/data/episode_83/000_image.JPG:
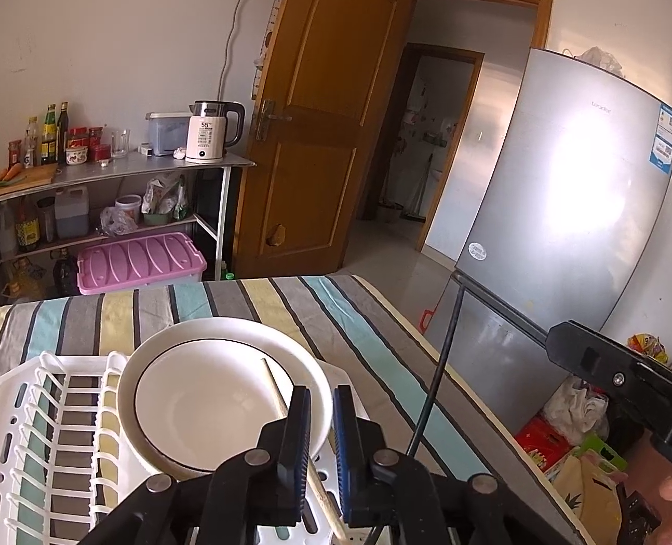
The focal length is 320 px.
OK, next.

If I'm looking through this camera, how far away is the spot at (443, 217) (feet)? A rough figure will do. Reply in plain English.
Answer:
About 9 feet.
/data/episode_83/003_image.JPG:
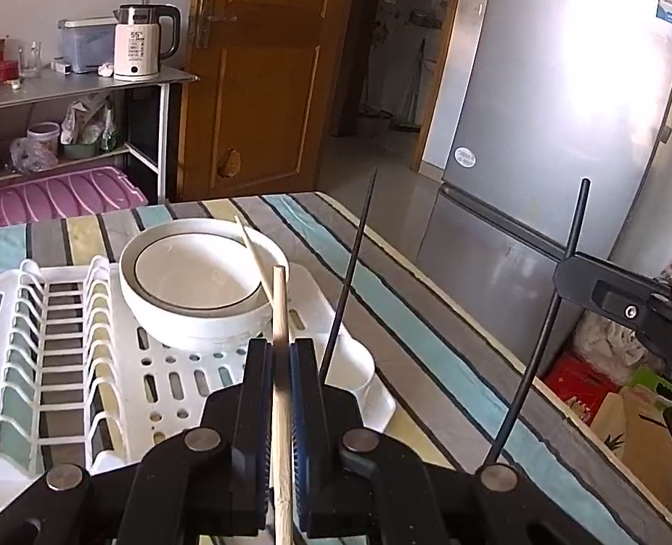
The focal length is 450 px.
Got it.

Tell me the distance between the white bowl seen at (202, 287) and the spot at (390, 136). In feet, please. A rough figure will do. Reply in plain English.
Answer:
My estimate is 11 feet.
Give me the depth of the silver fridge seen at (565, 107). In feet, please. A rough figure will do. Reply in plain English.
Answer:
That's 3 feet.
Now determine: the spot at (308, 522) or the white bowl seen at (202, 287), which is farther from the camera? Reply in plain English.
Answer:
The white bowl seen at (202, 287).
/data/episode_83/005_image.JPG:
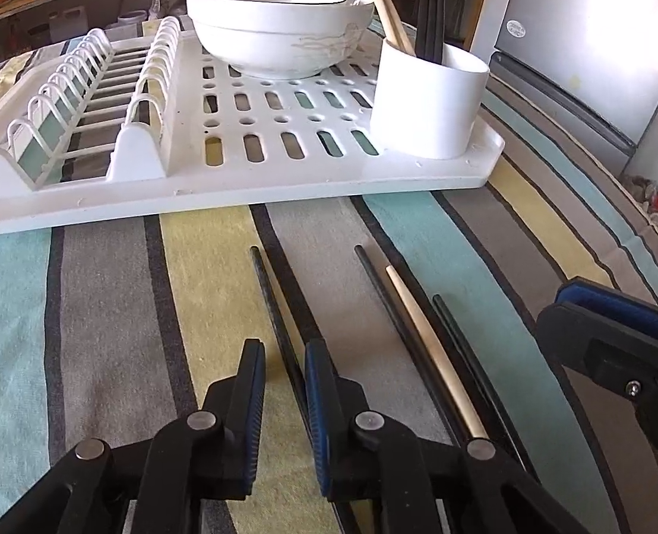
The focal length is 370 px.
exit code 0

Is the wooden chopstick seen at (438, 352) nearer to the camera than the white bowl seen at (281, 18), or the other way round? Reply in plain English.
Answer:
The wooden chopstick is nearer.
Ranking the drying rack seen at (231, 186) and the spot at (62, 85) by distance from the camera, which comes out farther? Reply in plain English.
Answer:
The more distant is the spot at (62, 85).
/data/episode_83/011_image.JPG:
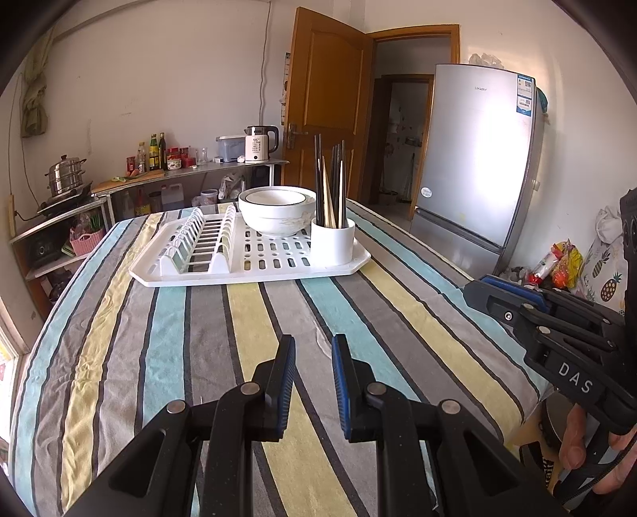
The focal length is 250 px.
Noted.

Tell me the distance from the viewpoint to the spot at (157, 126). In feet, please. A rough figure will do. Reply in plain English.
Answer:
I'd estimate 4 feet.
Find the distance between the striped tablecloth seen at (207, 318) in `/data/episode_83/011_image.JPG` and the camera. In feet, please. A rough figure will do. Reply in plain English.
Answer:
1 foot or so.
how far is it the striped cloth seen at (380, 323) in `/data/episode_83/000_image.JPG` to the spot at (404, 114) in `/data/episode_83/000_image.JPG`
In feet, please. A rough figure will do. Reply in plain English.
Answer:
roughly 11 feet
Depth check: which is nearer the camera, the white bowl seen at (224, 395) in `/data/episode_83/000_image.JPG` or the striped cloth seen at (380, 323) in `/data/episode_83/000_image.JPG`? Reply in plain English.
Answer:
Pretty sure it's the white bowl.
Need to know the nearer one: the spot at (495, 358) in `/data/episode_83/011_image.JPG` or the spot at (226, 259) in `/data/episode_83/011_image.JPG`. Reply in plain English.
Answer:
It's the spot at (495, 358) in `/data/episode_83/011_image.JPG`.
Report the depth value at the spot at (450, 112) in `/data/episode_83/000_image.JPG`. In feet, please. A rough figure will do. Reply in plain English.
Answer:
The spot at (450, 112) in `/data/episode_83/000_image.JPG` sits about 10 feet away.
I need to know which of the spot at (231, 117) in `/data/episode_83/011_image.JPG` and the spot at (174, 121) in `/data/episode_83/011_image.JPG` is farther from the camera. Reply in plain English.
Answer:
The spot at (231, 117) in `/data/episode_83/011_image.JPG` is further.
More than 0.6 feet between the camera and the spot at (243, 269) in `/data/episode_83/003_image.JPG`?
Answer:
yes
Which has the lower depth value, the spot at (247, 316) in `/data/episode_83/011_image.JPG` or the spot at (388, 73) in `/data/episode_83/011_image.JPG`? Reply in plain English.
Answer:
The spot at (247, 316) in `/data/episode_83/011_image.JPG`, it seems.
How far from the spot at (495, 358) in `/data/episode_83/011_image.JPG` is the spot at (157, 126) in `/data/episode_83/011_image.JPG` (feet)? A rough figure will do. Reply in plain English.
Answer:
I'd say 6 feet.
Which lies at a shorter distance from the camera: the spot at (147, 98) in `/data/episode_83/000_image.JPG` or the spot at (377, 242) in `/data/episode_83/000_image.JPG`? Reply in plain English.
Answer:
That's the spot at (147, 98) in `/data/episode_83/000_image.JPG`.
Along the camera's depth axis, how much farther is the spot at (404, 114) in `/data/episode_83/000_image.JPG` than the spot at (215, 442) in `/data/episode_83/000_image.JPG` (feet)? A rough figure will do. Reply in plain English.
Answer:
Approximately 10 feet.
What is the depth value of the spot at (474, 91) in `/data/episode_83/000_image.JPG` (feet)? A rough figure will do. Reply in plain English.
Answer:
Somewhere near 7 feet.
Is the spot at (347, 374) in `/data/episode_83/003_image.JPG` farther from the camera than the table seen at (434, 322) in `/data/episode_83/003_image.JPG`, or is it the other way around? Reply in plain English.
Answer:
The table seen at (434, 322) in `/data/episode_83/003_image.JPG` lies farther out.
